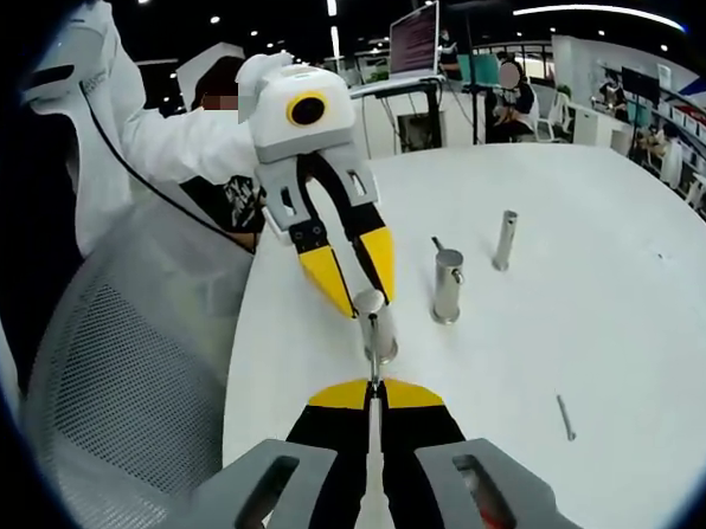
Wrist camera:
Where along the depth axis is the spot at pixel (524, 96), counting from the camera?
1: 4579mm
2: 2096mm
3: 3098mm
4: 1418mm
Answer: 4
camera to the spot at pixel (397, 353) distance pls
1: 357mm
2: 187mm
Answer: 2
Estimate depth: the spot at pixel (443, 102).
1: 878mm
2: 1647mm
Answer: 2
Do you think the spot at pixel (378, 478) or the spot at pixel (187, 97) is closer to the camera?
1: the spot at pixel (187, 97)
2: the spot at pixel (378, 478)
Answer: 2
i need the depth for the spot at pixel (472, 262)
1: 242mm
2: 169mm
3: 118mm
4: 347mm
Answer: 1
